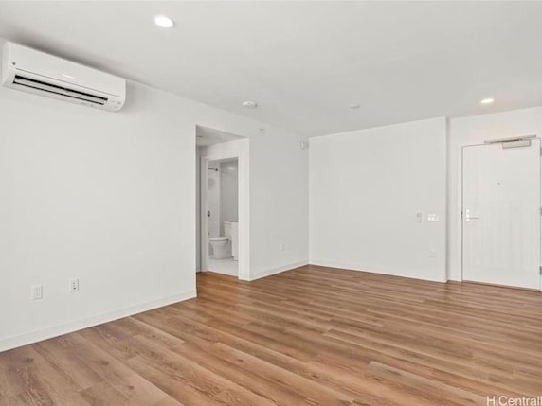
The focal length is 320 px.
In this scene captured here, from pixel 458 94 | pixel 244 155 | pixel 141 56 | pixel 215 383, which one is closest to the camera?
pixel 215 383

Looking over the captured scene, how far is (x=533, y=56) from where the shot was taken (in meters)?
2.93

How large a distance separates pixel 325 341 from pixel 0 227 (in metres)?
2.84

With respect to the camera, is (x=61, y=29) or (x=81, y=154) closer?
(x=61, y=29)

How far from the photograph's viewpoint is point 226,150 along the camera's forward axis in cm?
520

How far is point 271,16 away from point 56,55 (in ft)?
6.59

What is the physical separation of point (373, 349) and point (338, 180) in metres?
3.82

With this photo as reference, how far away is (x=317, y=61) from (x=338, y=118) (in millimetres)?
2114

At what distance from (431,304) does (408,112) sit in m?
2.68

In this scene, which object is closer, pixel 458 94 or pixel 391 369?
pixel 391 369

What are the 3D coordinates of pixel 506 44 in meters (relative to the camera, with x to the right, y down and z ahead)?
(1.97, -1.32, 2.71)

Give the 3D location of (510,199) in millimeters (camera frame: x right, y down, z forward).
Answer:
(3415, -55, 4623)

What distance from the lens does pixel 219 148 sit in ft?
17.5

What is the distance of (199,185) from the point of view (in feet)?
18.5

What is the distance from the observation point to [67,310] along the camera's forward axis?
2.87m

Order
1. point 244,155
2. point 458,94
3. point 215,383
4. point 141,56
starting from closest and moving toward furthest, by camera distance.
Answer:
point 215,383
point 141,56
point 458,94
point 244,155

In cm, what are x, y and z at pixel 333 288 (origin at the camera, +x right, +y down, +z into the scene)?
(88, 122, 453)

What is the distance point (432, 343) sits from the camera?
2.73 m

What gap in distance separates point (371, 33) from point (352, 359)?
2530mm

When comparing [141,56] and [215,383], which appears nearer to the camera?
[215,383]

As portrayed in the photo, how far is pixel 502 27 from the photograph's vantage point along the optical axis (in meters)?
2.44

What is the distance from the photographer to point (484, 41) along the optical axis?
263 centimetres

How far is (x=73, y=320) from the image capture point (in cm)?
290
